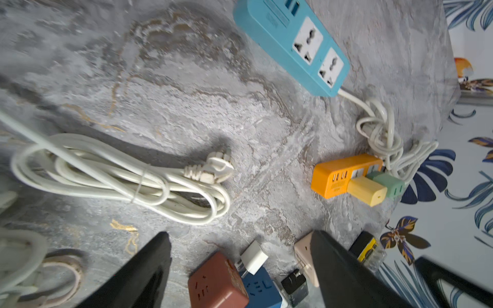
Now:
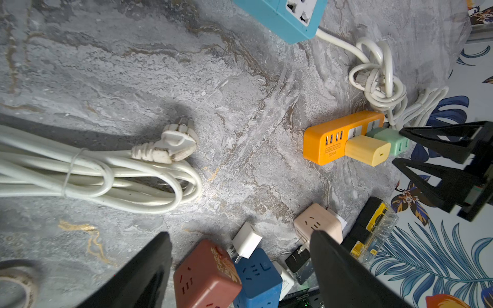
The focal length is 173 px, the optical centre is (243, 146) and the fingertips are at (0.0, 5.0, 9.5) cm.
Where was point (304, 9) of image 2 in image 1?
[330, 75]
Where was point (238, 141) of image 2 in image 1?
[261, 169]
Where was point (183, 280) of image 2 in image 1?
[198, 287]
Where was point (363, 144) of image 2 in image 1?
[364, 185]
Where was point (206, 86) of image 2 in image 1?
[245, 122]
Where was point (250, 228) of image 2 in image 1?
[258, 247]
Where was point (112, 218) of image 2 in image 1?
[151, 223]
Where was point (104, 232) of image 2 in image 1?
[142, 234]
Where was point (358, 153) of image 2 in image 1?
[359, 193]
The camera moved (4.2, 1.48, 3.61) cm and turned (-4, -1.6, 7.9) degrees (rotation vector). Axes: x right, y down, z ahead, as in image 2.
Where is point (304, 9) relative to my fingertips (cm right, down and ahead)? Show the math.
Match in image 1: (330, 75)
Lens distortion: small
Corrected for the turn = (330, 75) rotated by (4, 1.6, -7.9) degrees = (327, 47)
Parallax in y = 47 − 9 = 38 px
Pixels from centre = 47 − 146 = -99 px
Depth = (focal length × move down − pixels from centre × move ahead) / parallax = (173 × 1.48 − (-99) × 3.61) / 38 = (256.04 − (-357.39)) / 38 = 613.43 / 38 = 16.1 cm
Right of the camera ≈ 5.7 cm
Down from the camera ≈ -12.0 cm
From the fingertips = (right, down, depth) − fingertips = (5.7, -12.0, 16.1) − (0.0, 5.0, 9.5) = (5.7, -17.0, 6.6) cm
Between the fingers? no
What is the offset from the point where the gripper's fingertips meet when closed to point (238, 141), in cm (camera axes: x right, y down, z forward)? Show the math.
Match in image 1: (261, 169)
Lens distortion: small
Corrected for the turn = (261, 169) rotated by (4, 1.6, -7.9) degrees = (268, 154)
Parallax in x = 268 − 238 = 30 px
Pixels from centre = 268 − 243 = 25 px
Depth = (focal length × move right − pixels from centre × move ahead) / parallax = (173 × 4.2 − 25 × 3.61) / 30 = (726.6 − 90.25) / 30 = 636.35 / 30 = 21.2 cm
Right of the camera ≈ -0.5 cm
Down from the camera ≈ -0.5 cm
From the fingertips = (right, down, depth) − fingertips = (-0.5, -0.5, 21.2) − (0.0, 5.0, 9.5) = (-0.5, -5.5, 11.7) cm
Between the fingers? no
